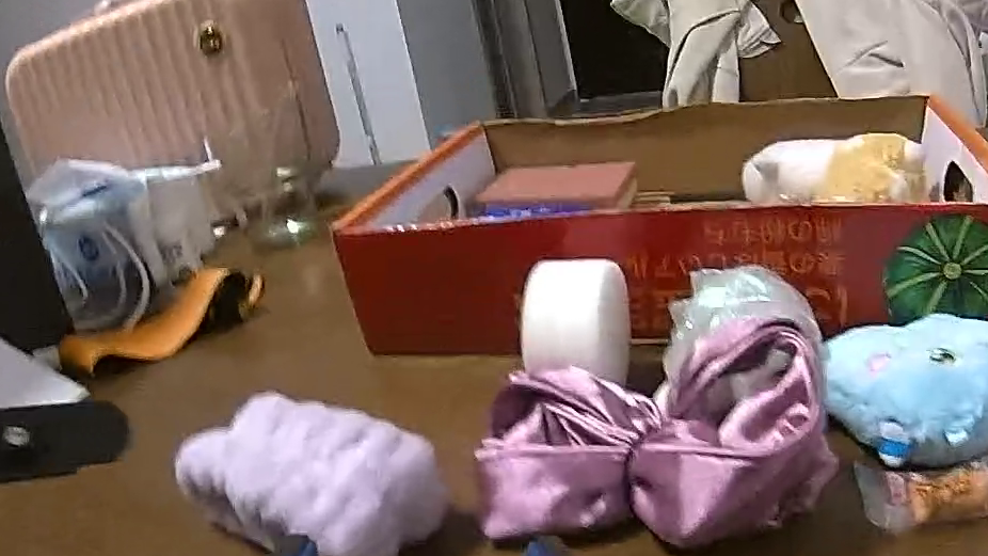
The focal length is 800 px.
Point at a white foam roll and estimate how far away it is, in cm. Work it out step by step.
Pixel: (572, 317)
Opposite edges: (520, 321), (630, 321)
Span in pixels = 630 − 520 = 110 px
True span ≈ 4.4 cm
Distance = focal length × true span / span in pixels = 800 × 4.4 / 110 = 32.0 cm
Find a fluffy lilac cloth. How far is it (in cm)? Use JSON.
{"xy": [317, 486], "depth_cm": 25.1}
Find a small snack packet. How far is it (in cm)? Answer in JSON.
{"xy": [942, 493], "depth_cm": 21.1}
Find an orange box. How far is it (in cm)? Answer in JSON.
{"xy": [455, 287], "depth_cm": 37.5}
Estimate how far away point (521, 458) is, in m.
0.259
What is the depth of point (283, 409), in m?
0.282
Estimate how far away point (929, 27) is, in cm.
89.0
